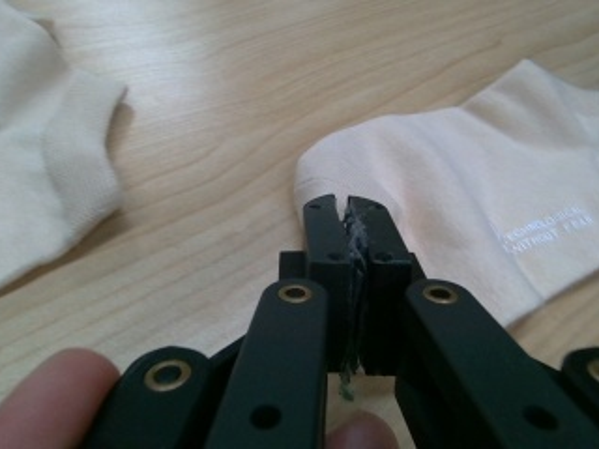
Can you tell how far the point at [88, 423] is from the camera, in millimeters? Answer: It's 51 millimeters away.
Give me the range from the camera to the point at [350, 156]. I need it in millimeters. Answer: The point at [350, 156] sits about 137 millimeters away.
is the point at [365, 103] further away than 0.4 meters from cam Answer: no
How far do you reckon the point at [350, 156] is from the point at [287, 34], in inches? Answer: I get 3.4 inches.
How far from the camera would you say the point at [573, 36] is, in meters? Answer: I'd estimate 0.215 meters.
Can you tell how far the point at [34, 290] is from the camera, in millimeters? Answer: Roughly 110 millimeters.
